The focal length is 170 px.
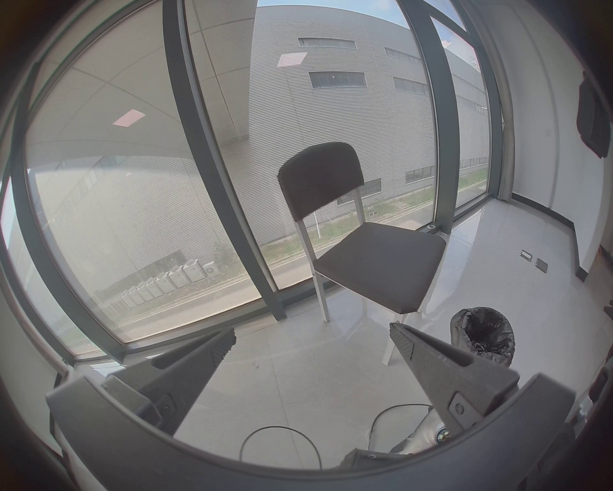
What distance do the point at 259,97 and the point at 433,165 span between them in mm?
1255

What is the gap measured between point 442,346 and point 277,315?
932 mm

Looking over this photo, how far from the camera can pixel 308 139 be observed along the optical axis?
2.272 feet

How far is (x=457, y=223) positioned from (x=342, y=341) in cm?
150.2

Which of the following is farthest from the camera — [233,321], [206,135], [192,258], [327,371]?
[233,321]

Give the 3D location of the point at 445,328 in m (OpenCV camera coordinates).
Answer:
(0.674, 0.397, 0.598)

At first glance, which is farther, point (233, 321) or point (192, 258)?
point (233, 321)

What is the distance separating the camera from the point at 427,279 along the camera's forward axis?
396mm

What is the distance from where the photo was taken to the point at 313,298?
0.99 metres

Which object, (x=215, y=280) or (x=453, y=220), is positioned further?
(x=453, y=220)

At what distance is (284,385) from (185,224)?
866 millimetres

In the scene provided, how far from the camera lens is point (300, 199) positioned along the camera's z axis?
504mm

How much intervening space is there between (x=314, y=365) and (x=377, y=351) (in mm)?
293

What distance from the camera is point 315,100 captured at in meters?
0.61

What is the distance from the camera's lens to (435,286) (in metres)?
0.81

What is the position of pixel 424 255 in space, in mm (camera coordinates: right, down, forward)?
(383, 29, 466)

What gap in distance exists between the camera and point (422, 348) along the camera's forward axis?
59 millimetres

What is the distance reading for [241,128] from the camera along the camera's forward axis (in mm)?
580

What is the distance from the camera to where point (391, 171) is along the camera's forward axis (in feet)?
2.98

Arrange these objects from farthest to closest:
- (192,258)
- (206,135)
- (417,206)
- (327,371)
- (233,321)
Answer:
(417,206), (233,321), (192,258), (327,371), (206,135)

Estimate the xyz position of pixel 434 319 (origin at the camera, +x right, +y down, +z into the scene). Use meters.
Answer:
(0.641, 0.366, 0.659)

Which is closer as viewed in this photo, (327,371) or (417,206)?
(327,371)

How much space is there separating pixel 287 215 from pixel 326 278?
464 mm
